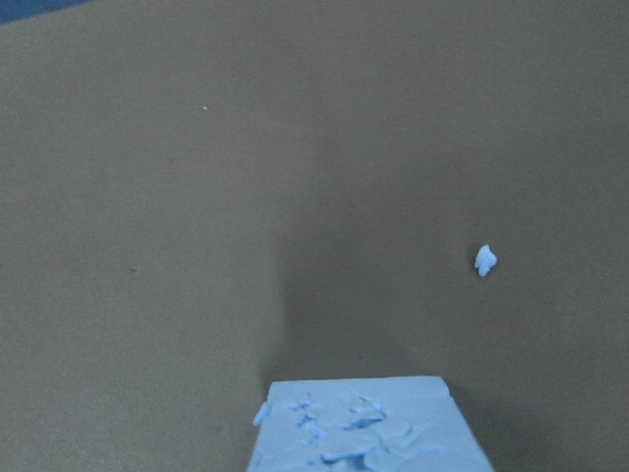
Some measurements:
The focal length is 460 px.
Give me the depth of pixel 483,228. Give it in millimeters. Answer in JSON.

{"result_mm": 164}

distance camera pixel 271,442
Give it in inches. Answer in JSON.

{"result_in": 4.7}

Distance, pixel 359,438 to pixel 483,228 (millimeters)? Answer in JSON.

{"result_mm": 86}

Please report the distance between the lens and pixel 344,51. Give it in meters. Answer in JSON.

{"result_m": 0.160}

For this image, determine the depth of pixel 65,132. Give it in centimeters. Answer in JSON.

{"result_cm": 16.6}

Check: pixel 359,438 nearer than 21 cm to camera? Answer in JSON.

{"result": true}

